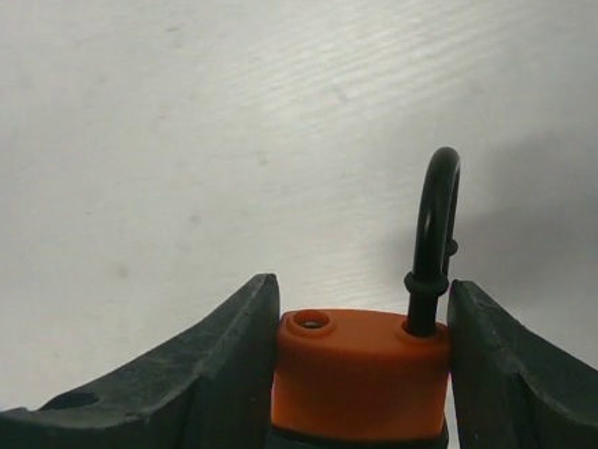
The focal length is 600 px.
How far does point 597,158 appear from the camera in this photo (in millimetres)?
177

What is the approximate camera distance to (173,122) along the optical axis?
0.232 metres

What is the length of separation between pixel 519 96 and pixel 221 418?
14.0cm

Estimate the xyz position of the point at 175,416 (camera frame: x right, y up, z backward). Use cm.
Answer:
(-1.4, -2.3, -7.3)

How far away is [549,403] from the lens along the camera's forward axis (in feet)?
0.219

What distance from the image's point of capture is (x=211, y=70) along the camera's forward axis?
22.1 centimetres

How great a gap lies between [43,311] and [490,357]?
0.238 m

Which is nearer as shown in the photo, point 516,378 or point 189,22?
point 516,378

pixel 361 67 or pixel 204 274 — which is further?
pixel 204 274

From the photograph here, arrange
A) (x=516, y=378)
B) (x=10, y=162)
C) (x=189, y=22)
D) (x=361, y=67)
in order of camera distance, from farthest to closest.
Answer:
(x=10, y=162)
(x=189, y=22)
(x=361, y=67)
(x=516, y=378)

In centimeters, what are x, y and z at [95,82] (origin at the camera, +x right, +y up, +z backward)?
(-7.8, 5.5, -24.1)

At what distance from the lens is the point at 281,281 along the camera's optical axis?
0.757 ft

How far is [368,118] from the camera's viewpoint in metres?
0.202

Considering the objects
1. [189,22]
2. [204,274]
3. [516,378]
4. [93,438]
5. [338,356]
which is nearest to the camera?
[93,438]

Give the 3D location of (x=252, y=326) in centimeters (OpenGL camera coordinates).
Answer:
(-0.8, -1.9, -11.5)

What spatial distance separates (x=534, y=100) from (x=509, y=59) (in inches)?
0.60

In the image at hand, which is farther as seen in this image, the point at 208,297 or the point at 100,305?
the point at 100,305

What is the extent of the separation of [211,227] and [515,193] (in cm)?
11.5

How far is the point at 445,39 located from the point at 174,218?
0.124 metres

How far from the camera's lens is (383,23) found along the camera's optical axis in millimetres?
193

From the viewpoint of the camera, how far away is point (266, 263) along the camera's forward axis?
232 millimetres

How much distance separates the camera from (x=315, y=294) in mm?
227
